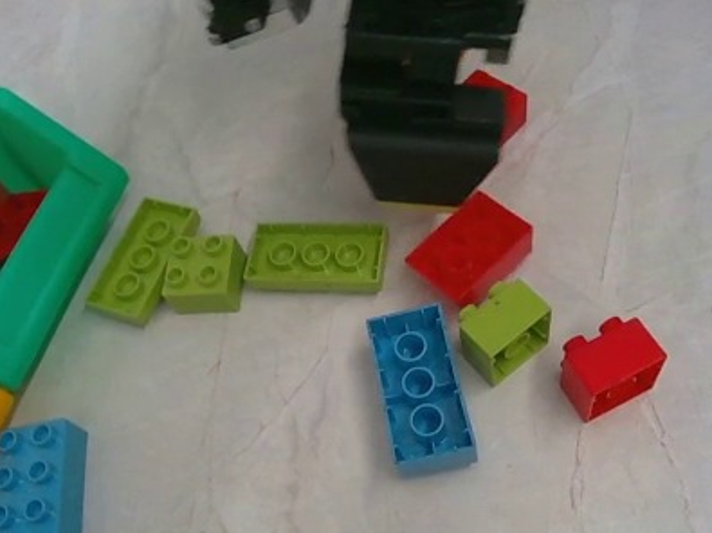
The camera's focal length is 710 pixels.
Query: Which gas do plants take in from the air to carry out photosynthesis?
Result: Plants take in carbon dioxide for photosynthesis.
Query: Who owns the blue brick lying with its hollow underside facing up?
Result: The photo can't tell us who owns that blue brick.
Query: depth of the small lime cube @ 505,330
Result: I'd say 27.0 centimeters.
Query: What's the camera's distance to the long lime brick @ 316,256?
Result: Maybe 33.3 centimeters.
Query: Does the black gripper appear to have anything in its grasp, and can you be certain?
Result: A thin yellow edge shows beneath the black gripper, so it may be holding something, but the view is too blocked to be certain.
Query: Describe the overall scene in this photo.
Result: Toy building bricks in red, lime green and blue are scattered on a pale, creased surface. A black gripper reaches in from the top, and part of a green container with something red inside is visible at the left edge.
